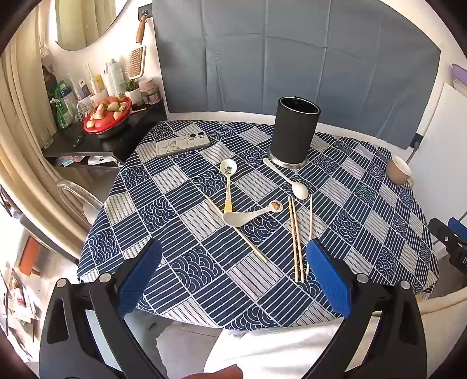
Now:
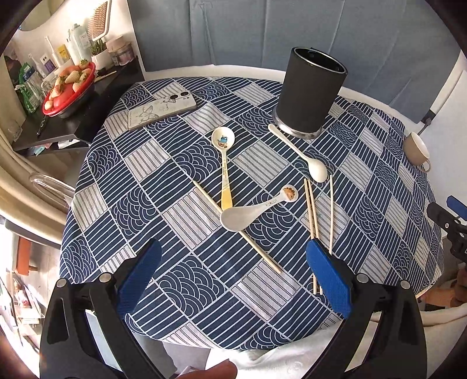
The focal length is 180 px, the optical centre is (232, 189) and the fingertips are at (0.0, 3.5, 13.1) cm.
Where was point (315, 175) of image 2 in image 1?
[298, 194]
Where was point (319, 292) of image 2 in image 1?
[301, 281]
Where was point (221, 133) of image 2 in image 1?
[227, 164]
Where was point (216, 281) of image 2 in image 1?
[216, 265]
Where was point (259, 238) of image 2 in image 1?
[251, 236]
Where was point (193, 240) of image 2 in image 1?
[201, 235]
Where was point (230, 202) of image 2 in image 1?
[230, 210]
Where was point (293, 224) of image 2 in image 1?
[278, 227]
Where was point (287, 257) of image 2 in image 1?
[272, 251]
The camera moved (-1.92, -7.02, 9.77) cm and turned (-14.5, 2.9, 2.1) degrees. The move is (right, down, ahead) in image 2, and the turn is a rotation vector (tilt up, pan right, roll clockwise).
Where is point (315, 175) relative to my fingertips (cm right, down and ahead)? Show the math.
Same point in image 1: (298, 194)
Lens distortion: small
With the camera's turn undone = (298, 194) rotated by (14.5, -2.9, -2.1) degrees = (289, 146)
Shift in y = 146 − 175 = -29 px
Pixels from centre = 146 − 189 = -43 px
Depth = (focal length × move down − pixels from centre × move ahead) ÷ shift = (180 × (-7.02) − (-43) × 9.77) ÷ (-29) = (-1263.6 − (-420.11)) ÷ (-29) = -843.49 ÷ (-29) = 29.1 cm
Right of the camera ≈ 14.6 cm
Down from the camera ≈ -2.5 cm
From the fingertips = (right, down, depth) − fingertips = (14.6, -2.5, 29.1) − (0.0, 3.5, 13.1) = (14.6, -6.0, 16.0) cm
Would the fingertips close on that exact spot? no
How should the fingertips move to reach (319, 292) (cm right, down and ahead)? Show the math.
Same point in image 1: (301, 281)
Lens distortion: too large to triangulate
Depth by eye ≈ 21.8 cm
Right of the camera ≈ 13.3 cm
Down from the camera ≈ 15.7 cm
From the fingertips = (right, down, depth) − fingertips = (13.3, 15.7, 21.8) − (0.0, 3.5, 13.1) = (13.3, 12.2, 8.7) cm
Would the fingertips close on that exact spot? no
